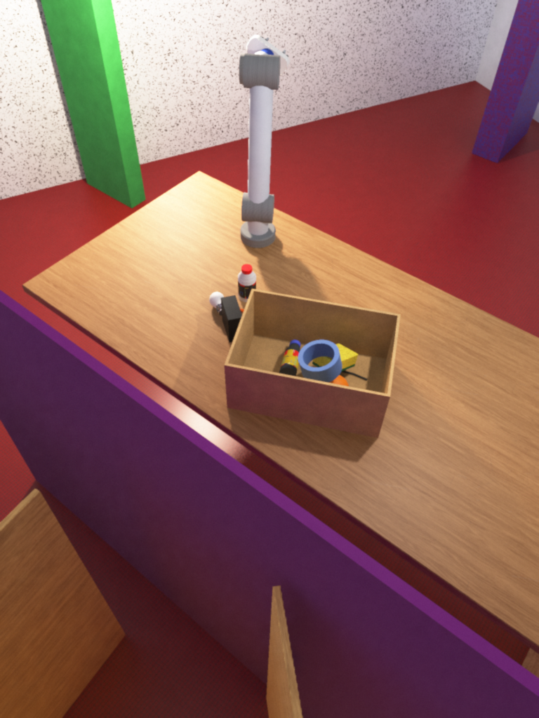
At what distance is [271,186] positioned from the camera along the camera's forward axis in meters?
3.58

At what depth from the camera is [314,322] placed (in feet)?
5.13

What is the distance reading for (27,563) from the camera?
4.151ft

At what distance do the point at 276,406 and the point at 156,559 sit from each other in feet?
2.20

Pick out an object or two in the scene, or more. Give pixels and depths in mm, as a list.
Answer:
- bottle (290,359): 1528 mm
- bulb (216,301): 1690 mm

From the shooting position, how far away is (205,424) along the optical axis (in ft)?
8.18

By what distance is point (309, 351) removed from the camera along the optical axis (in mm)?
1454

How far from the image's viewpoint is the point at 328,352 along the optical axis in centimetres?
145.8

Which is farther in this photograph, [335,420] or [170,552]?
[170,552]

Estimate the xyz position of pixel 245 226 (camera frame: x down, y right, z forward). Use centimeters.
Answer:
(-42.2, -7.5, 190.8)

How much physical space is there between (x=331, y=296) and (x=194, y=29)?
2.31 meters

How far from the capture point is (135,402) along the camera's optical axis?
40.53 inches

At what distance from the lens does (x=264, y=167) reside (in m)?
1.74

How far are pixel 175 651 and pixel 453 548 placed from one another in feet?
3.60

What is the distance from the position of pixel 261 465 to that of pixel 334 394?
1083 mm

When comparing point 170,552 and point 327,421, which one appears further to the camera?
point 170,552

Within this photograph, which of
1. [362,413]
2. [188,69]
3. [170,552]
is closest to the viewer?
[362,413]

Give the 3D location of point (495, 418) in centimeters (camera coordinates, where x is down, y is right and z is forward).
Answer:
(15.0, 56.5, 149.2)
